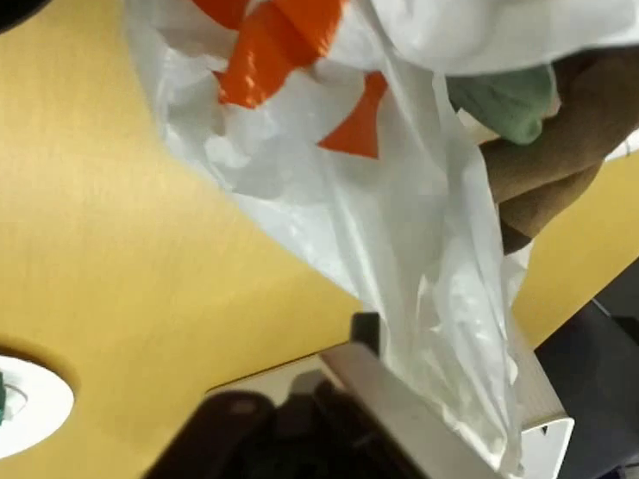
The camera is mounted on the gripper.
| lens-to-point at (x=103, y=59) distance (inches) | 14.7 |
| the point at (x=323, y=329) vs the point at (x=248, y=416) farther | point at (x=323, y=329) |
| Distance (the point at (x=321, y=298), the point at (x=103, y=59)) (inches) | 13.0 |
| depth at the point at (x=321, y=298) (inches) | 24.9 |
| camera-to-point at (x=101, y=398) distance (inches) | 27.1 |
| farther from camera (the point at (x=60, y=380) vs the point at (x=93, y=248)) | point at (x=60, y=380) |
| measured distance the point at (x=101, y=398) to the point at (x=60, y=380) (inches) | 2.9 |
